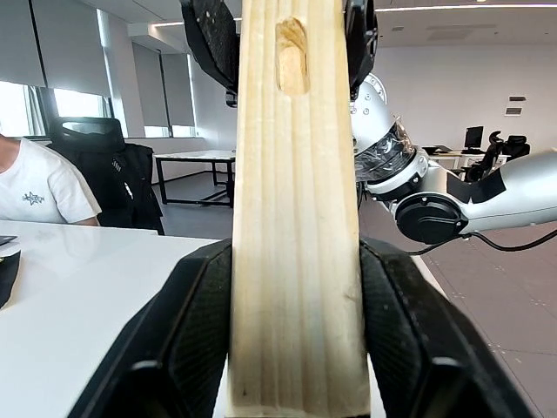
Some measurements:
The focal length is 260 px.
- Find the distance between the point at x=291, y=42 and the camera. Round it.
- 10 cm
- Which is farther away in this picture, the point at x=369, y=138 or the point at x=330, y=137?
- The point at x=369, y=138
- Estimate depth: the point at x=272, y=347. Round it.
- 8 cm
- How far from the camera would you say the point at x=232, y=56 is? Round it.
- 13 cm
